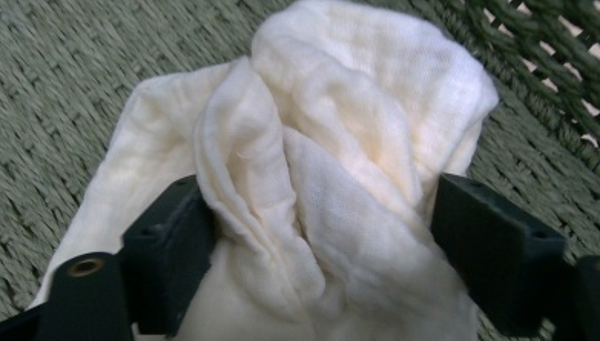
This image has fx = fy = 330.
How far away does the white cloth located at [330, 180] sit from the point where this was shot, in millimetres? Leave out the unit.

78

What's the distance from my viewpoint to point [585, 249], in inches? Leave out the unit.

4.6

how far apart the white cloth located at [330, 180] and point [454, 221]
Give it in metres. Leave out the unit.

0.032

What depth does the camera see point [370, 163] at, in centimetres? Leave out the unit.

8.1

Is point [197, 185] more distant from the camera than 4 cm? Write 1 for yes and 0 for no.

1

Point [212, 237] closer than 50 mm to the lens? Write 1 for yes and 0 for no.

0

